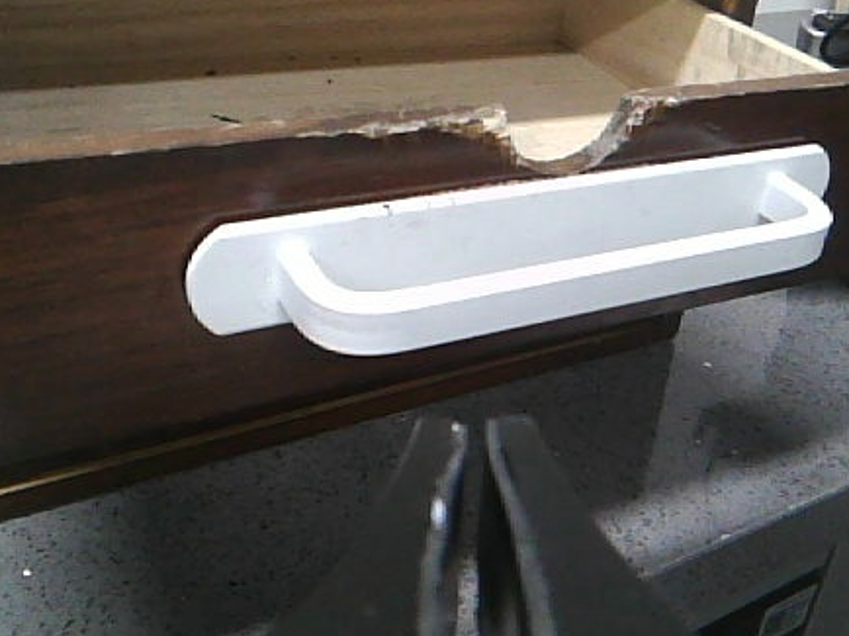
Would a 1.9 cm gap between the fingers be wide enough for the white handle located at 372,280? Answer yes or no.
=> No
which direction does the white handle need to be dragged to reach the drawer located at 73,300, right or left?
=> Left
